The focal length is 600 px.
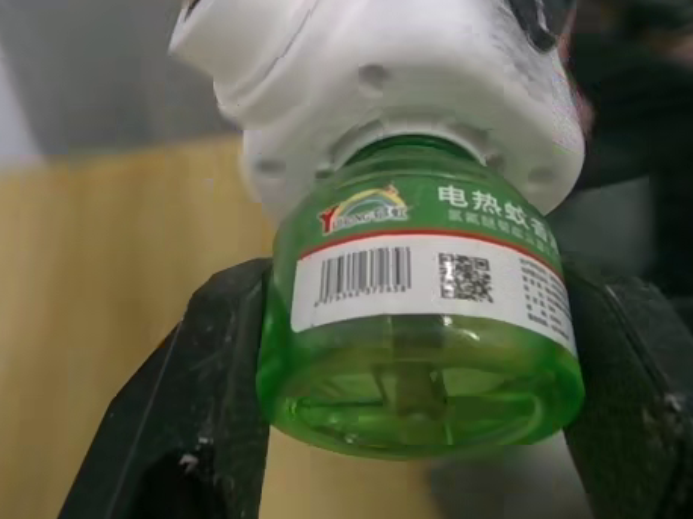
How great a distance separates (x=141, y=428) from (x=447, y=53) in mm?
60

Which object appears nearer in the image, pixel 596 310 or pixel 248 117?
pixel 596 310

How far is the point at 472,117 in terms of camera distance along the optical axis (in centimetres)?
8.9

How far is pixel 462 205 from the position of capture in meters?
0.069

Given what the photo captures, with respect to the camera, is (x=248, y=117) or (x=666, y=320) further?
(x=248, y=117)

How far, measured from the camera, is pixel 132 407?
0.064m

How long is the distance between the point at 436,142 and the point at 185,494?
59mm

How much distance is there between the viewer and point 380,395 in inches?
2.78

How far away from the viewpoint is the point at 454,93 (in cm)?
8.5

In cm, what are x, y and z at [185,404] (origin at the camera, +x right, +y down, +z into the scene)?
(-1.7, 1.5, 6.3)

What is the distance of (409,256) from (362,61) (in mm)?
32

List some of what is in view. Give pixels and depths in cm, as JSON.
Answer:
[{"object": "green liquid bottle", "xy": [418, 318], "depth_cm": 6.2}]

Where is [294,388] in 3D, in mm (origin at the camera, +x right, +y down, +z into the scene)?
(-6, 15, 69)

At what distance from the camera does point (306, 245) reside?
0.073 meters

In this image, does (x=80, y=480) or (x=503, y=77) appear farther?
(x=503, y=77)

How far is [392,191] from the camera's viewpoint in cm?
7.0

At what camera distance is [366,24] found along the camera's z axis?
3.23 inches
